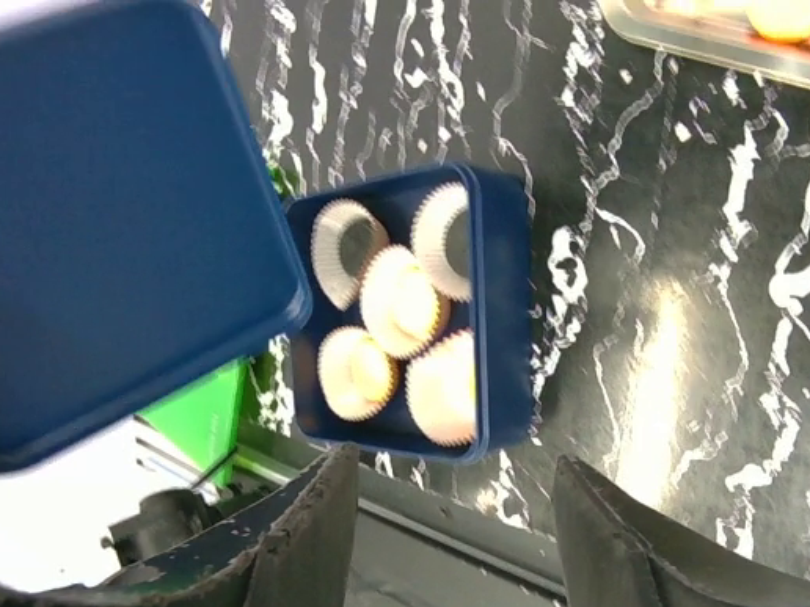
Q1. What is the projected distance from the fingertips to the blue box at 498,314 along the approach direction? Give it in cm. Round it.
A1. 19

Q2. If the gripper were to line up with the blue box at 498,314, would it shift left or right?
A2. right

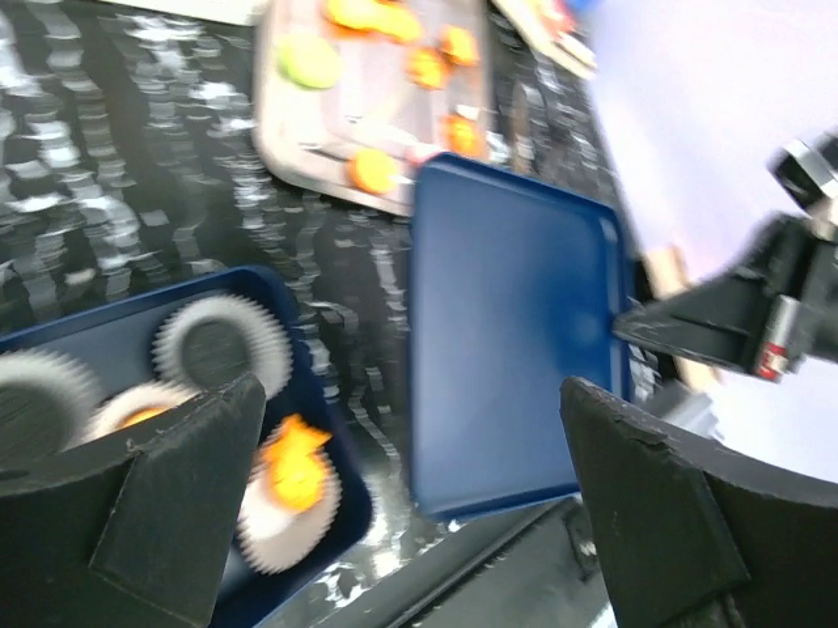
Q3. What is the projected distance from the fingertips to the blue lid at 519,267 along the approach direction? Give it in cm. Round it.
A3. 13

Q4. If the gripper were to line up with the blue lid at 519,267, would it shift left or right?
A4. right

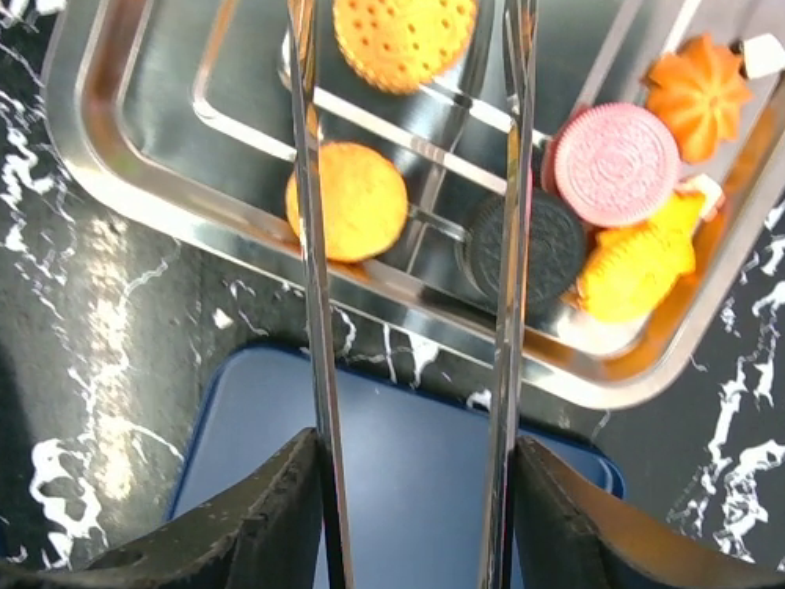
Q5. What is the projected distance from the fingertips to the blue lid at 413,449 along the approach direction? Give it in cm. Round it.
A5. 6

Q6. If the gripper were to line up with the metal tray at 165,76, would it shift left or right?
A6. left

